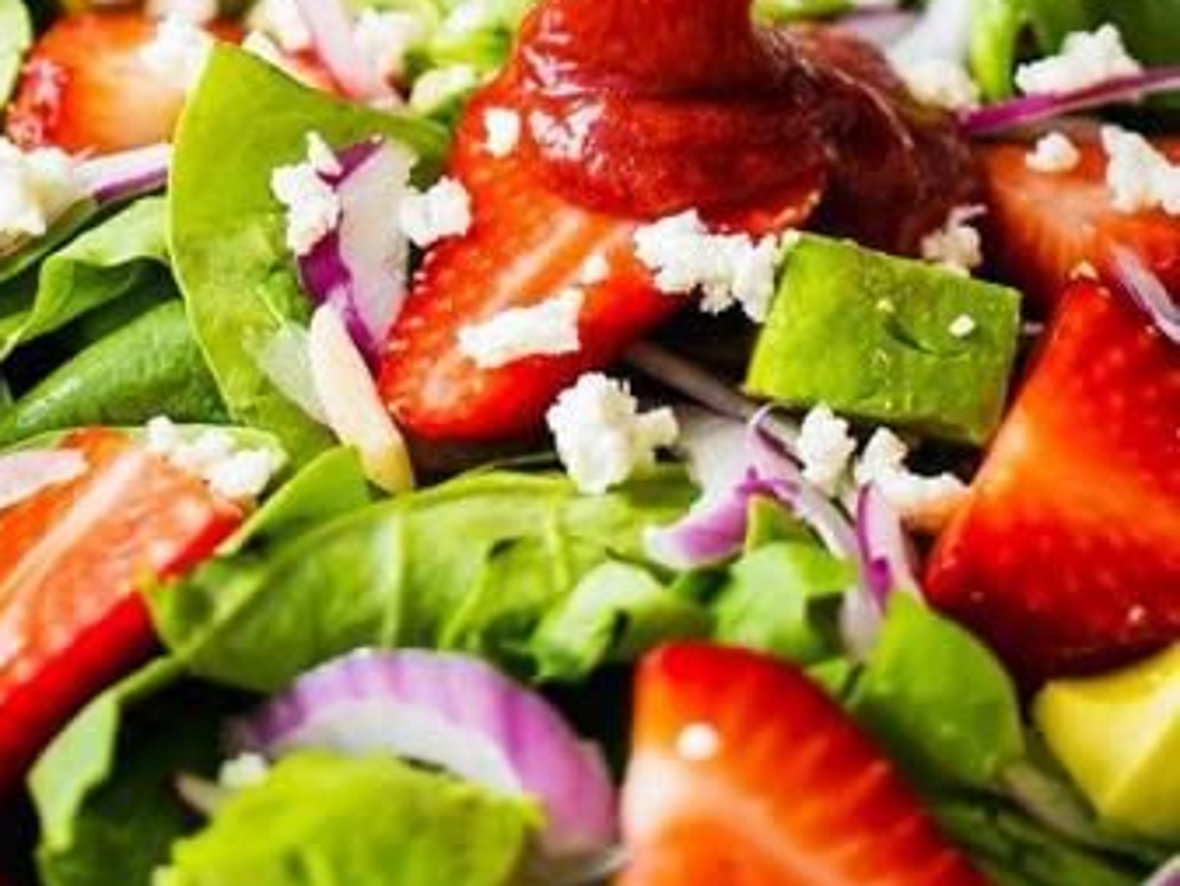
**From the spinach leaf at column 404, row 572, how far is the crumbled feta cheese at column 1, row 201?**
76mm.

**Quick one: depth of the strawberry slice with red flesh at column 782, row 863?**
476mm.

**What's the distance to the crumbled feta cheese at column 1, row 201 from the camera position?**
568mm.

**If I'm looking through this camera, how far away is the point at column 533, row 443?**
543mm.

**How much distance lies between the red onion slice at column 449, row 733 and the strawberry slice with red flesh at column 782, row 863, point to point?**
36mm.

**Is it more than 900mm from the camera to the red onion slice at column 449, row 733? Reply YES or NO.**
NO.

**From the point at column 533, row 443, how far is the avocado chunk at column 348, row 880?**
77mm.

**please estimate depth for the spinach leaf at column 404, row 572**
514mm.

